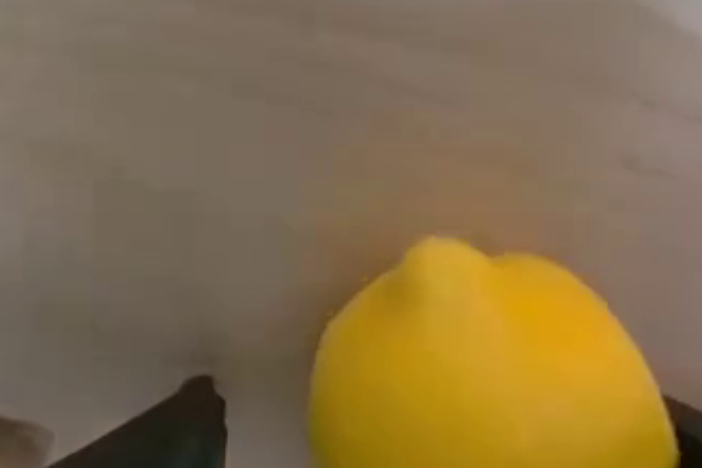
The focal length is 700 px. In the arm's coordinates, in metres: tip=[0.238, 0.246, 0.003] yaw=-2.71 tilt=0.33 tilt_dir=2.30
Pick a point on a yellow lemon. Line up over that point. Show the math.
Yellow lemon: pixel (492, 449)
Going straight down, the gripper lands at: (436, 412)
Gap right in the image ≈ 0.000 m
Gap up in the image ≈ 0.022 m, after correcting for the viewing angle (in raw pixels, the point is below the landing spot)
Image right, in the arm's axes = (cos(yaw), sin(yaw)) = (cos(-2.71), sin(-2.71)) = (-0.908, -0.418)
Image up, in the arm's axes = (-sin(yaw), cos(yaw)) = (0.418, -0.908)
Move = gap right × image right + gap up × image up = 0.000 × (-0.908, -0.418) + 0.022 × (0.418, -0.908) = (0.009, -0.020) m
Goal = tip + move = (0.238, 0.246) + (0.009, -0.020) = (0.247, 0.226) m
Length of the move = √(0.009² + (-0.020)²) = 0.022 m
Lined up before the move (within 0.02 m)? 0.022 ≥ 0.02, so no
